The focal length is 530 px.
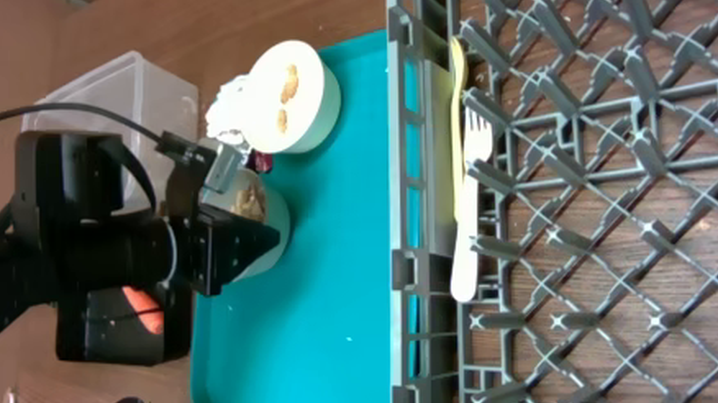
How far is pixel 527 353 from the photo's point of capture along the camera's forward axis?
15.81 inches

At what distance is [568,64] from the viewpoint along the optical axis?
426mm

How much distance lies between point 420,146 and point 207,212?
0.189 meters

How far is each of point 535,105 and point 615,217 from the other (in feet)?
0.363

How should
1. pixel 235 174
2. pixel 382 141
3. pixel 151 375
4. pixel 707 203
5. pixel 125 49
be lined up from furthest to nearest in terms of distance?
pixel 125 49
pixel 151 375
pixel 382 141
pixel 235 174
pixel 707 203

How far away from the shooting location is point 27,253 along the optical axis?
0.357 meters

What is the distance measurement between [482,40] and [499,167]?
0.100m

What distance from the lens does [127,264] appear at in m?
0.412

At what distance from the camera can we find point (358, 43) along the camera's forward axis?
0.551 metres

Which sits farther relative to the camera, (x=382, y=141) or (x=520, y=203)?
(x=382, y=141)

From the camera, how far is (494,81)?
0.453 m

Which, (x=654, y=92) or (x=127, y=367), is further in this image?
(x=127, y=367)

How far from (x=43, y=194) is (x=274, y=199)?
0.762ft

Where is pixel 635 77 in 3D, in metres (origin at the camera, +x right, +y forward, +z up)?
(0.176, 0.344, 0.079)

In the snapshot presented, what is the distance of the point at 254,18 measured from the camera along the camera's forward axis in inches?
26.88

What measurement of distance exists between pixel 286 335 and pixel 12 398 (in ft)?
2.195

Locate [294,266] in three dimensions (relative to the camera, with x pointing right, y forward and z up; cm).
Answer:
(-6.9, 56.5, -7.0)

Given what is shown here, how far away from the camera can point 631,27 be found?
0.378 metres

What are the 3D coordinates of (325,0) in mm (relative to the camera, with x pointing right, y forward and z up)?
(-38, 613, 226)

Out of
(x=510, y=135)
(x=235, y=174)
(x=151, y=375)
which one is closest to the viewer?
(x=510, y=135)

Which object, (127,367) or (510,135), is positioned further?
(127,367)

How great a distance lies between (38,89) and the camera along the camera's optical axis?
1004mm

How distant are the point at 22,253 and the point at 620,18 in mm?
459
